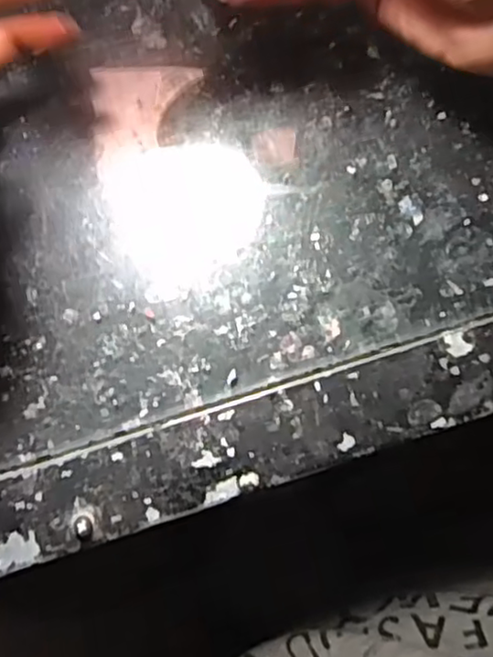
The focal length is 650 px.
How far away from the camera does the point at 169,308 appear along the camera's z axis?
26.3 centimetres

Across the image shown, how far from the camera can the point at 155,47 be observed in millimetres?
274

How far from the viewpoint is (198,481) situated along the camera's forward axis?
25.9cm

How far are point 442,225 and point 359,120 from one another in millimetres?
57

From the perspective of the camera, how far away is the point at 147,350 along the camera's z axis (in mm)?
262

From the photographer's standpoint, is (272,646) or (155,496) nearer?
(155,496)

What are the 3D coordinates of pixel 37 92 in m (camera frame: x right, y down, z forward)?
(-0.095, -0.106, 0.271)

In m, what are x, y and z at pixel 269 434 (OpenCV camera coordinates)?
(0.008, 0.036, 0.261)

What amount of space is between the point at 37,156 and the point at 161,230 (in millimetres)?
64

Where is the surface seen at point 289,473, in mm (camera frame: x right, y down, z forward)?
(15, 49, 260)

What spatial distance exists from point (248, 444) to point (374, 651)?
150 mm

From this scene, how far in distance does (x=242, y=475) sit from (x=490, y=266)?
0.414 ft

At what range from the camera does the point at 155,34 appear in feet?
0.90

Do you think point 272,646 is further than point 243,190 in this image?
Yes

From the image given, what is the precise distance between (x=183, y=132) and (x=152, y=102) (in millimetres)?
20

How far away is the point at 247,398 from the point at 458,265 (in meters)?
0.10

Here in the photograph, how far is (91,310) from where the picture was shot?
26.3cm

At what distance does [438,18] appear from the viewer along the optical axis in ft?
0.70

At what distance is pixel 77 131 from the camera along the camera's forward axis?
27.0cm

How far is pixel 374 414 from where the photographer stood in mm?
261
